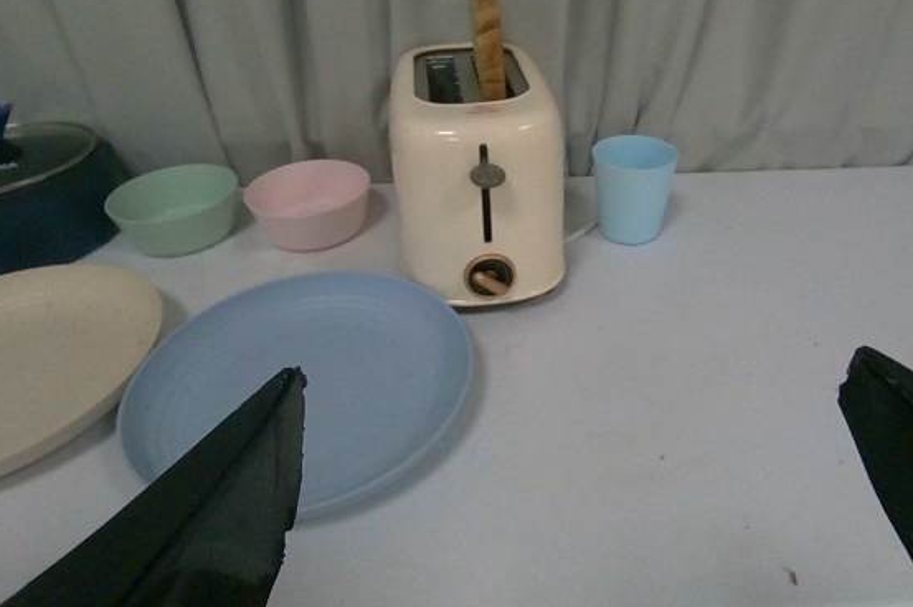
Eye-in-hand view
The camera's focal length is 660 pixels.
Operator: How far ahead of the fingertips, along the gripper's axis, is the blue plate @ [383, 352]? [cm] Round it.
Robot: Around 30 cm forward.
Operator: what's the forward distance to the cream toaster from the fingertips along the gripper's pointing direction
[cm] Round it.
Robot: Still 34 cm.
Operator: Is the cream toaster sitting left or right of the fingertips?
Robot: Looks like left.
